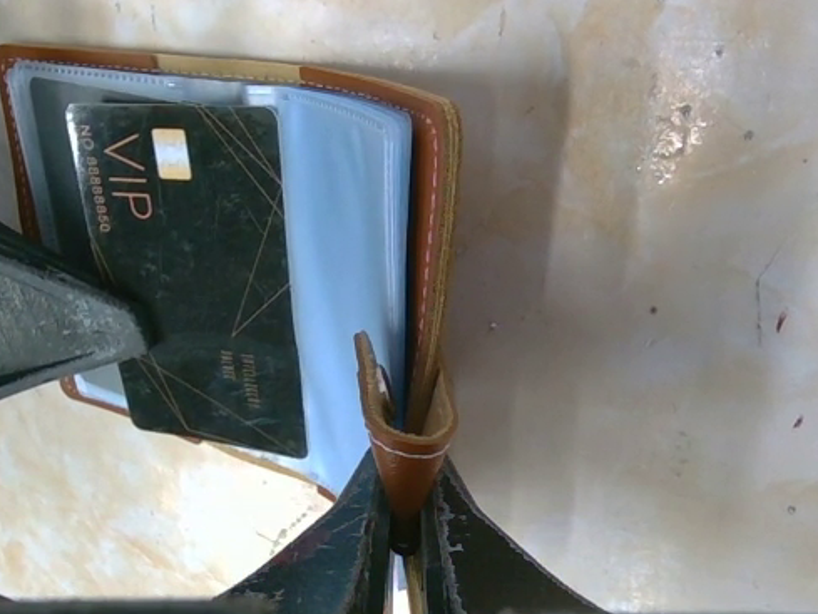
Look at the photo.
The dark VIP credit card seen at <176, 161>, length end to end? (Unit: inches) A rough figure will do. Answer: about 3 in
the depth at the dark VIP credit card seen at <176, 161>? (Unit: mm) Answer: about 162 mm
